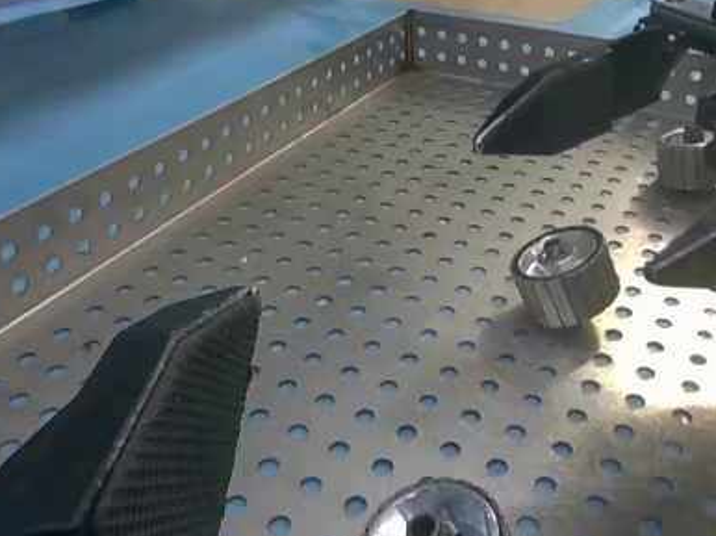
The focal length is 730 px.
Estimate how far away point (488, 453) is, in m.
0.221
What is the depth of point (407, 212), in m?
0.341
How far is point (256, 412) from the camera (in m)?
0.239
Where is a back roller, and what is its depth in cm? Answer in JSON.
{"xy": [564, 275], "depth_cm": 25.4}
